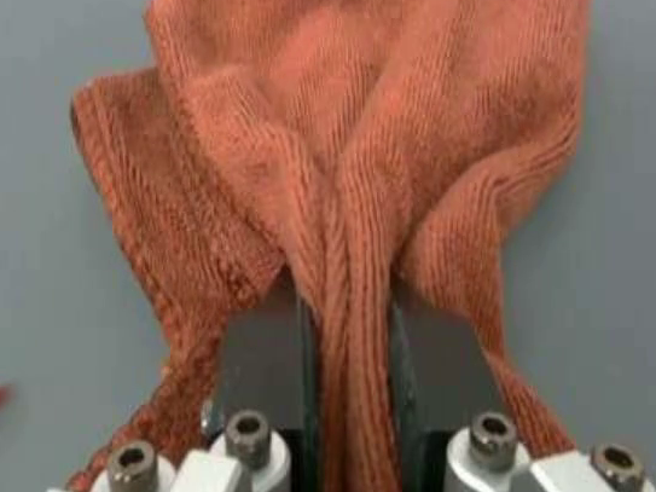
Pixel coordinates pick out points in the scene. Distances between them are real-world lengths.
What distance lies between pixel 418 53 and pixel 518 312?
0.188ft

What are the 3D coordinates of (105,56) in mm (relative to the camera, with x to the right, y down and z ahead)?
(-79, -51, 207)

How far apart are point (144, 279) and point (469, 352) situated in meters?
0.080

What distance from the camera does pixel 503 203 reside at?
147 mm

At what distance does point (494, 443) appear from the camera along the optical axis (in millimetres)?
84

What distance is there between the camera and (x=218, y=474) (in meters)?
0.073

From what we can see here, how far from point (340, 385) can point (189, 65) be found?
3.35 inches

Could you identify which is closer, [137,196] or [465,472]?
[465,472]

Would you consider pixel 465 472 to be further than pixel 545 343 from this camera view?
No

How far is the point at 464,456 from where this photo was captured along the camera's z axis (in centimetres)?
8.6

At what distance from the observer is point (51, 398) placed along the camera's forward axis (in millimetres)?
139

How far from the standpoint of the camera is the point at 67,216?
0.168 metres

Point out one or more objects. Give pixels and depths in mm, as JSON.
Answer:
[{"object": "towel", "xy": [382, 62], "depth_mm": 166}]

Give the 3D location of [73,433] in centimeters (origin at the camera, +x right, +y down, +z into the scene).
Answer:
(-6.0, 3.3, 13.4)

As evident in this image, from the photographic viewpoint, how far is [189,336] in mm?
137

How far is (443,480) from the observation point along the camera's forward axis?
0.092m

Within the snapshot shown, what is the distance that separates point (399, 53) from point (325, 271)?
0.063m
